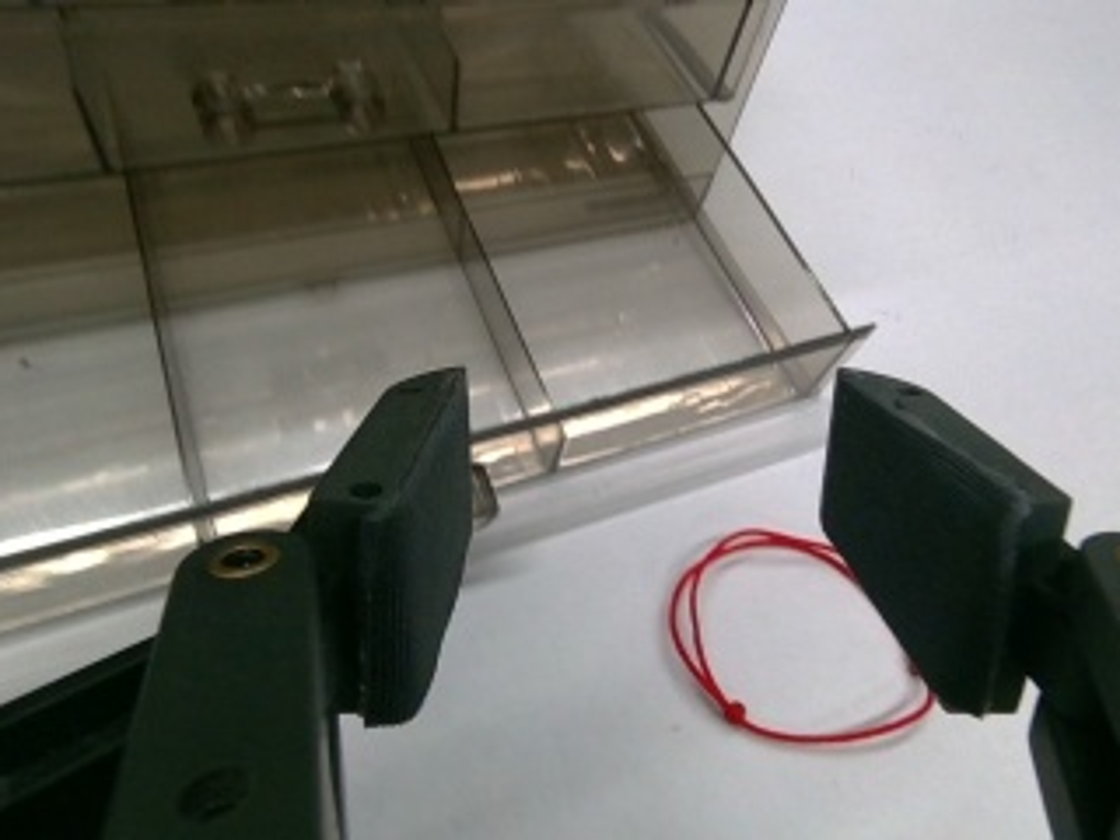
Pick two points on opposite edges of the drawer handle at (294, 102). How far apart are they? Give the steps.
Actual size ≈ 3.5 cm
Edge pixels: (198, 110), (382, 95)
Size in pixels = √((382 − 198)² + (110 − 95)²) = 185 px
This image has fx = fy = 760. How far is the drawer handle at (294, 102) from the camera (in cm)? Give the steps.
Depth = focal length × actual size ÷ size in pixels = 760 × 3.5 ÷ 185 = 14.4 cm
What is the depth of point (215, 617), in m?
0.064
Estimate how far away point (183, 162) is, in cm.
15.5
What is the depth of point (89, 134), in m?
0.143
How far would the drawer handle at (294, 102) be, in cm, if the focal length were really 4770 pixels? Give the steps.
Depth = focal length × actual size ÷ size in pixels = 4770 × 3.5 ÷ 185 = 90.2 cm
